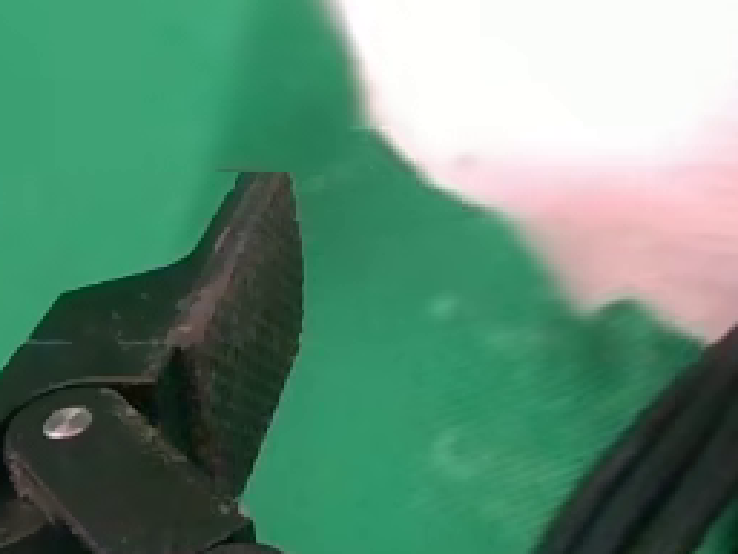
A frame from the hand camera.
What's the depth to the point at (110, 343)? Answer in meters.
0.127m
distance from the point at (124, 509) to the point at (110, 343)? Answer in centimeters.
2.9cm
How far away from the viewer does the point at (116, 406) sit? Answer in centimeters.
11.5cm
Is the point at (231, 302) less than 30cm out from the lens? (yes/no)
yes
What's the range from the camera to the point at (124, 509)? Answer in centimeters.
10.2cm
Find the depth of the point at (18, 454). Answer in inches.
4.4in
